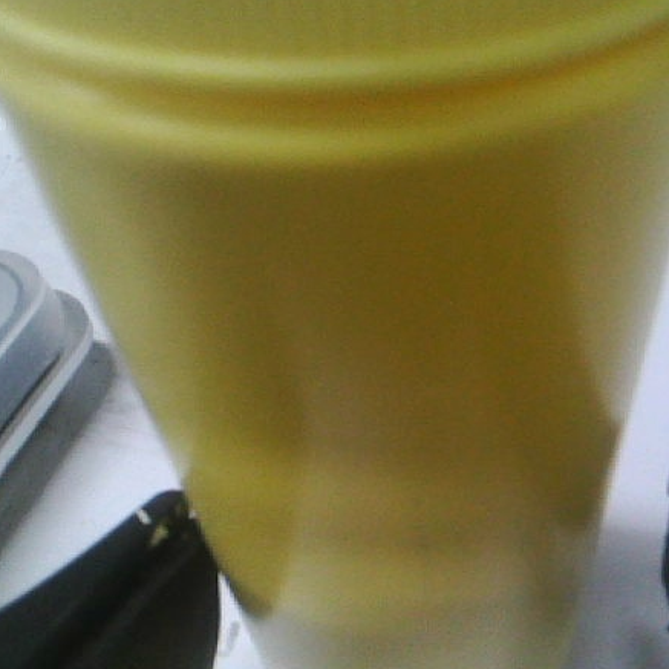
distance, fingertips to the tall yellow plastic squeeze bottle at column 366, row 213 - 7 cm.
